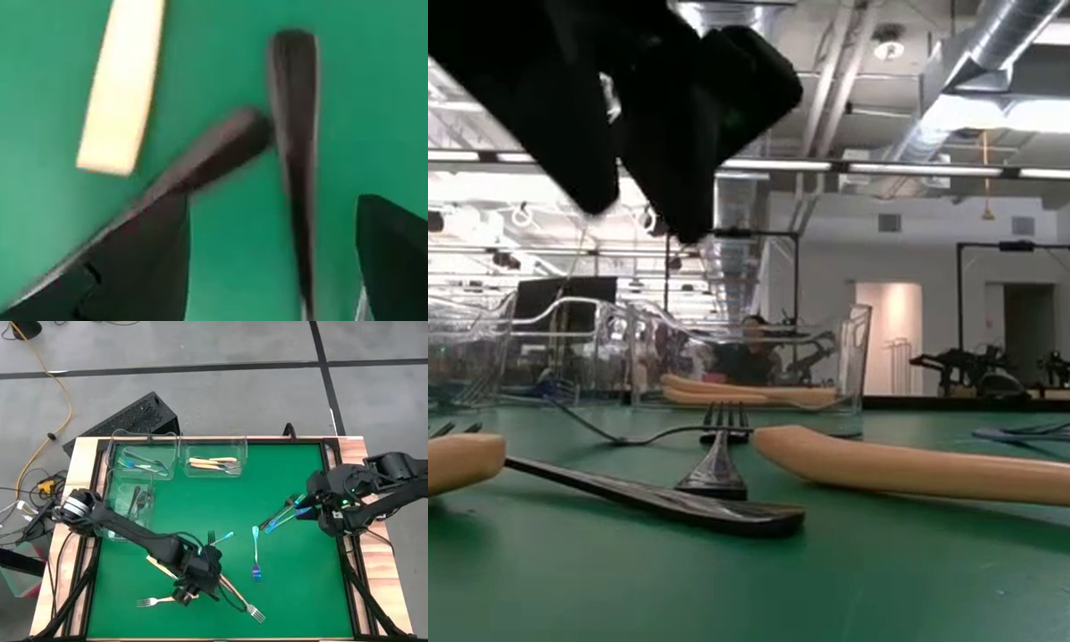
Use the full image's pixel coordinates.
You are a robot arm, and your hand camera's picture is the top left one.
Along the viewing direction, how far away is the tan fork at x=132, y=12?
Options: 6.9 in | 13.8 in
6.9 in
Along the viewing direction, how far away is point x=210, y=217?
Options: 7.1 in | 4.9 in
7.1 in
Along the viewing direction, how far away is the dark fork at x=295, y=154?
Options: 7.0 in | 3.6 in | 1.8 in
7.0 in
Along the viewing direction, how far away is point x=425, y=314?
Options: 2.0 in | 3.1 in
3.1 in
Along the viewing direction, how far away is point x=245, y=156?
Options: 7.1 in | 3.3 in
7.1 in
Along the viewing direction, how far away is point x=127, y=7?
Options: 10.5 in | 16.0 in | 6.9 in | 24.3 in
6.9 in
